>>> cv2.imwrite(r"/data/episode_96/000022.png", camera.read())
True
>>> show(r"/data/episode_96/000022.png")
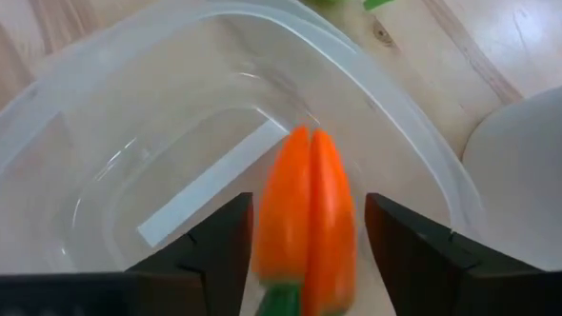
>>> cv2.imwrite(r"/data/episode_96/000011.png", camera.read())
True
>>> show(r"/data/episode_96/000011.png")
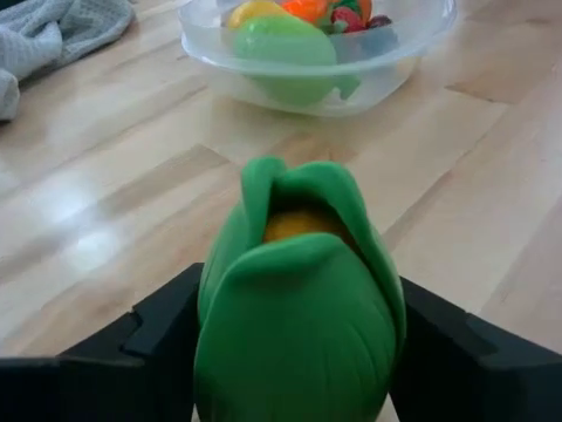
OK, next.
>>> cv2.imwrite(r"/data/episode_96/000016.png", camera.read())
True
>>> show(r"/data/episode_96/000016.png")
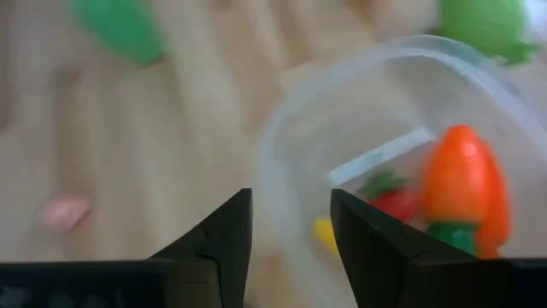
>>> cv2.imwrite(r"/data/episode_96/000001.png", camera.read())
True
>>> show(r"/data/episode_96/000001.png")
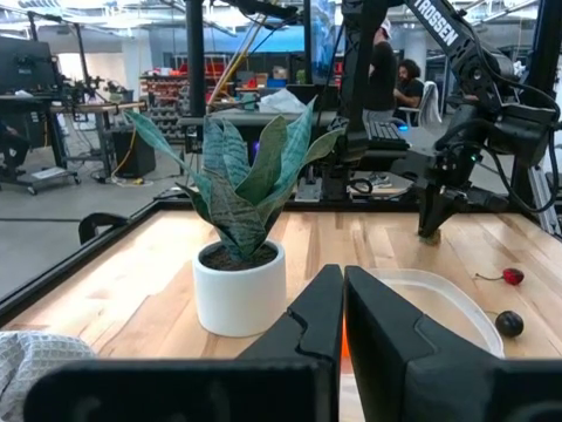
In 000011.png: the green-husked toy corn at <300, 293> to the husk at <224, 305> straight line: 1.4cm
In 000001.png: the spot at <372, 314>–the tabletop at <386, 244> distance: 52.8cm
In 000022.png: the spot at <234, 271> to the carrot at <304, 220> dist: 3.6cm
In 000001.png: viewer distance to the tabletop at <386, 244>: 57.9cm
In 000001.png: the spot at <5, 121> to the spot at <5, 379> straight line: 417.4cm
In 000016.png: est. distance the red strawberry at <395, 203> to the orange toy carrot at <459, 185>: 3.8cm
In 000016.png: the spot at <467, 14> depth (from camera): 20.7cm
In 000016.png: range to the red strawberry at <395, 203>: 18.1cm
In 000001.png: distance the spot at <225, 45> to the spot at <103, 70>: 161.1cm
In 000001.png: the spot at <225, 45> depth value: 385.9cm
